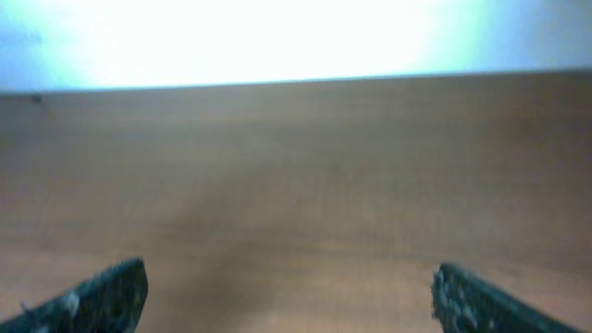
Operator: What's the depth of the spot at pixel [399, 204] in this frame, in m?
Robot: 0.389 m.
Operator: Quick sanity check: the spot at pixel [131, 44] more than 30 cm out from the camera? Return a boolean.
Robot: True
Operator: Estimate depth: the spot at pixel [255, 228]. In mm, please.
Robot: 387 mm.
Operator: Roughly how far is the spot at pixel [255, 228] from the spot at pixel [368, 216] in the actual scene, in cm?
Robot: 14.5 cm.
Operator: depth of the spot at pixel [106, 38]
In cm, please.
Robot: 63.4 cm.
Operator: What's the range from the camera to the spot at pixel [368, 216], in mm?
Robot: 381 mm.
